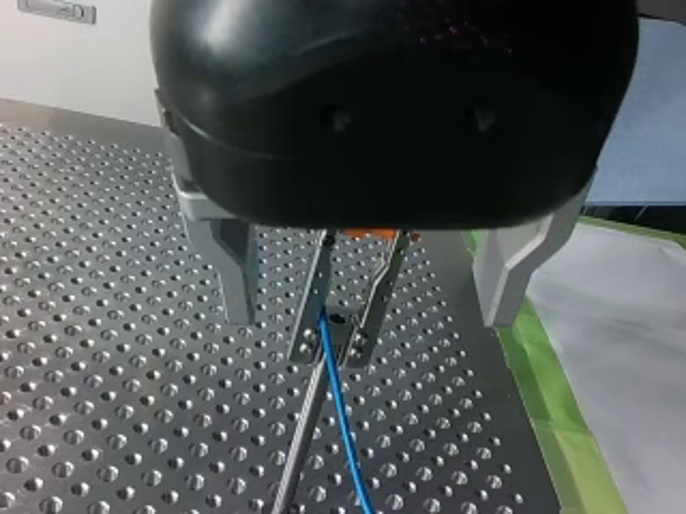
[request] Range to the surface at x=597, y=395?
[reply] 454 mm.
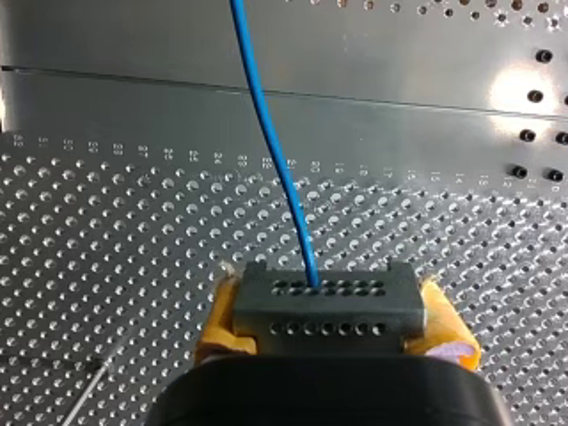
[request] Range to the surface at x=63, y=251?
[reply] 474 mm.
